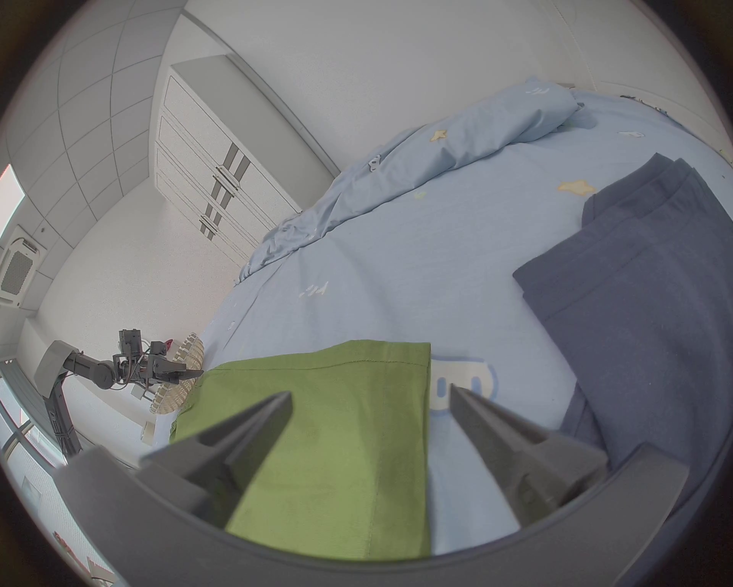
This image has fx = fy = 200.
What's the depth to pixel (385, 314)?
Answer:
168 millimeters
Estimate how far pixel (315, 258) lies from pixel (473, 435) in the physical scene.
Answer:
387 millimeters
Would pixel (224, 201) be more than 600 millimeters from the camera in this shot?
Answer:
yes
Pixel (315, 258) vs pixel (473, 435): is the first one nearer the camera?
Answer:
no
Compare pixel (422, 205) with pixel (488, 349): which one is closer to the camera?
Answer:
pixel (488, 349)
please estimate depth for pixel (495, 346)
Answer:
96 millimeters
Say how far pixel (224, 201) is from pixel (385, 314).
Answer:
1796 millimeters
